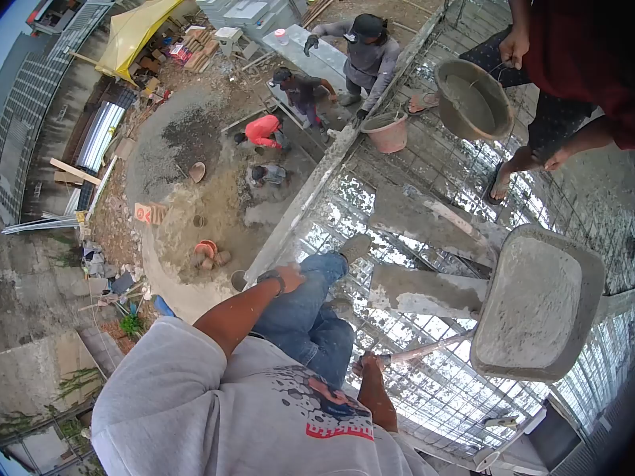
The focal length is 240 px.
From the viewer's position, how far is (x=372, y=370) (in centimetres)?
59.5

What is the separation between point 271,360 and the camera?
43.9 cm

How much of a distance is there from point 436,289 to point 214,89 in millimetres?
6067

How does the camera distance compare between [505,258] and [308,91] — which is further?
[308,91]

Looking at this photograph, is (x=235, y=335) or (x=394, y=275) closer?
(x=235, y=335)

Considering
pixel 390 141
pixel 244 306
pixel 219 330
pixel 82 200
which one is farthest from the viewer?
pixel 82 200

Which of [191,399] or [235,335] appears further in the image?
[235,335]

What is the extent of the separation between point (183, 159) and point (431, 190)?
17.936 feet

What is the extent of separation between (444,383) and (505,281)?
0.927 metres

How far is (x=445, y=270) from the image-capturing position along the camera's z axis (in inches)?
46.49

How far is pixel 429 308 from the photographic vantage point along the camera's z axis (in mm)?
1179

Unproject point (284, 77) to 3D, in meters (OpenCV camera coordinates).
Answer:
(-0.313, -1.663, 2.117)

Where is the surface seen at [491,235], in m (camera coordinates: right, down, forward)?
(0.964, -0.017, 1.094)

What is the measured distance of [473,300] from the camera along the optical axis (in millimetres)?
1146

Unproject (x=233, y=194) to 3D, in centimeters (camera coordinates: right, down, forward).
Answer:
(-164.1, -86.9, 453.7)

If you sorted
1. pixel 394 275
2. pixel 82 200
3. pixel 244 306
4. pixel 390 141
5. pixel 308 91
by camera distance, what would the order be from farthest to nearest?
pixel 82 200
pixel 308 91
pixel 394 275
pixel 390 141
pixel 244 306

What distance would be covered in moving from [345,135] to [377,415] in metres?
1.606

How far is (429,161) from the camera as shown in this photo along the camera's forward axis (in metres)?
1.186

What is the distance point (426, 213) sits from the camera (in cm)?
116.4

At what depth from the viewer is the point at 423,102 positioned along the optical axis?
112.5cm

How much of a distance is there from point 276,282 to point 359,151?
0.972 m

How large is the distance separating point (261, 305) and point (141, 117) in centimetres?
708.1

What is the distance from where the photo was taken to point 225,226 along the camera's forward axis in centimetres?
455.2
